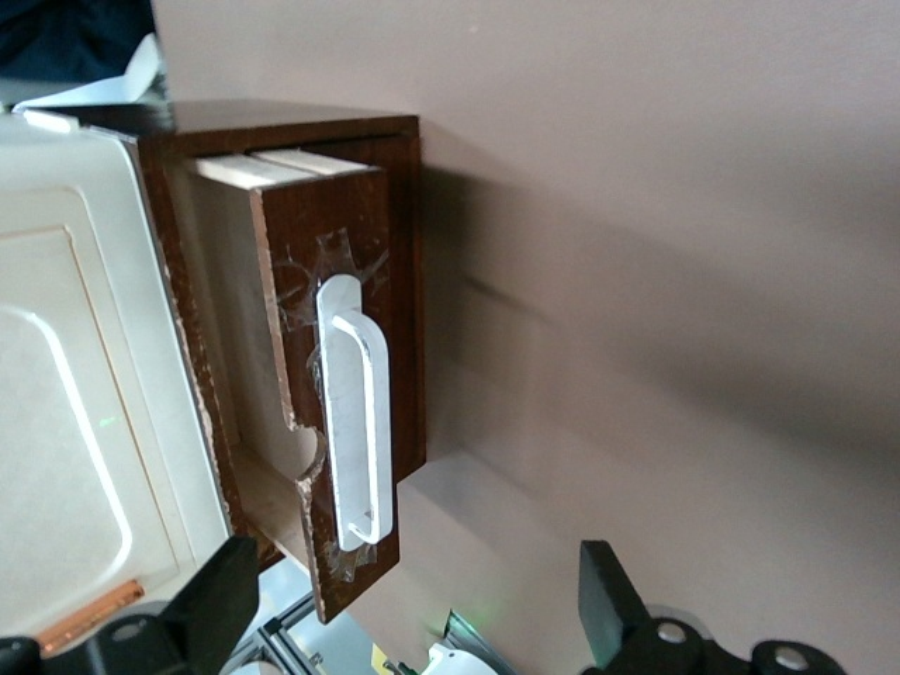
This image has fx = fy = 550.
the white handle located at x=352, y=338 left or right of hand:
Left
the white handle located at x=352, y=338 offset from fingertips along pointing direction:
6.6 in
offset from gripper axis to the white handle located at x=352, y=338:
1.9 in left; 1.2 in up
